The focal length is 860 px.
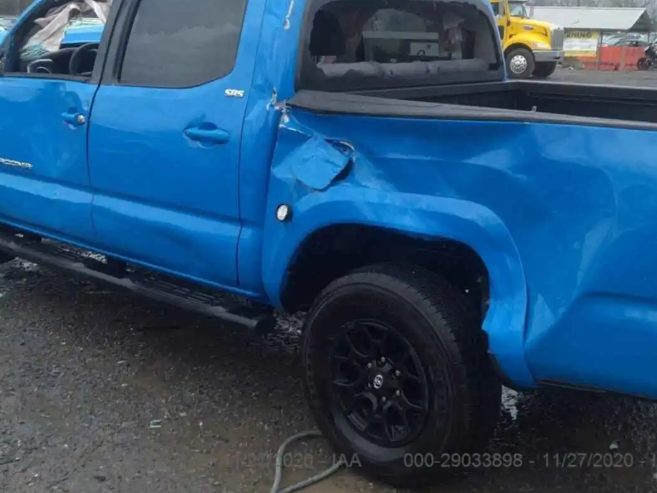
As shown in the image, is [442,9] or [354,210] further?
[442,9]

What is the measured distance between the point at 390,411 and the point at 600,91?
2.12 meters

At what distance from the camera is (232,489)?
3432 mm

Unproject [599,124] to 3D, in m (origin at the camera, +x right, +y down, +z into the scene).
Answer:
(0.83, -0.37, 2.57)

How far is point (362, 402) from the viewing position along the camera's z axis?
3.43 meters

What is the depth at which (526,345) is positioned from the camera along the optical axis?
2802mm

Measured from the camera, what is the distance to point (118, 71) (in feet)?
13.8

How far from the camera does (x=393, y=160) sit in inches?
123

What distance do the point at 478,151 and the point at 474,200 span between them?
0.57 ft

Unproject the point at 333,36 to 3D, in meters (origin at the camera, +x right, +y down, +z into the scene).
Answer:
(0.02, -0.93, 3.82)

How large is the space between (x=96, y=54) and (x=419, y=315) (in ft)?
7.55

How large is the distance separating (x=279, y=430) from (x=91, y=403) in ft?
3.08

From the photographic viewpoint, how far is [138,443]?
12.4ft

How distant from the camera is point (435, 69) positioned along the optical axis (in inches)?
171

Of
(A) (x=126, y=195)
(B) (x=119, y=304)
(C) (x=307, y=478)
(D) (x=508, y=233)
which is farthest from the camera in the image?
(B) (x=119, y=304)

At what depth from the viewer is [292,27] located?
11.7 ft

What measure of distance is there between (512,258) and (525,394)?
1.61 metres

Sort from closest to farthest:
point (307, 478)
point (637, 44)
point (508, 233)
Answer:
point (508, 233)
point (307, 478)
point (637, 44)

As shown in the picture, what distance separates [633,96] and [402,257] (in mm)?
1728

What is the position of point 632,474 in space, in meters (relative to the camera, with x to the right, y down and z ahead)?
(1.25, 0.94, 3.49)

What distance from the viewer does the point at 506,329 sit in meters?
2.83

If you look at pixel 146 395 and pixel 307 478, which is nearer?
pixel 307 478

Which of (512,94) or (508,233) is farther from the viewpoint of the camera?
(512,94)
